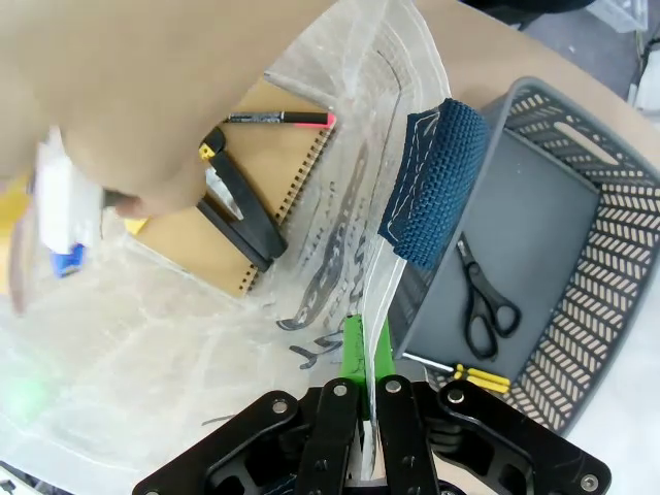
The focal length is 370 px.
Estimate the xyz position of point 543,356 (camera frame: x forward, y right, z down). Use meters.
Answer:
(0.330, 0.212, 0.103)

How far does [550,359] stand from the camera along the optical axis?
322mm

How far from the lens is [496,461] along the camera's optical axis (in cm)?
8.0

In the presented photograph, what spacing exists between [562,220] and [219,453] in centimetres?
35.7

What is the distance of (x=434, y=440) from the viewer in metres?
0.096

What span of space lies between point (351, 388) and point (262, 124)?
0.235m

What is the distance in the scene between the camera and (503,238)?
319 millimetres

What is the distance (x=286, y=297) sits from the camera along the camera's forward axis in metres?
0.300

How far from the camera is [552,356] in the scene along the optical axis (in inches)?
12.60

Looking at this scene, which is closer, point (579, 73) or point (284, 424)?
point (284, 424)

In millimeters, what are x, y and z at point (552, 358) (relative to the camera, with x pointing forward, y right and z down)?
(320, 215, 103)

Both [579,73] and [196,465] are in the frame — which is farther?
[579,73]

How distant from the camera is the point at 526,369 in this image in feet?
1.129

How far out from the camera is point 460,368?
33.6 cm

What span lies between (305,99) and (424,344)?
0.783 ft

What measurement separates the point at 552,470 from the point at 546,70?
1.146ft

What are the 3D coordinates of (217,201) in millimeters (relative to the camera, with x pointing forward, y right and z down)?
(294, -97, -43)

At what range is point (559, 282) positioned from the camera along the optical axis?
0.331 m

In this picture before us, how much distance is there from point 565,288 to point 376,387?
322 millimetres

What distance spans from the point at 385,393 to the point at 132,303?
24.8 cm
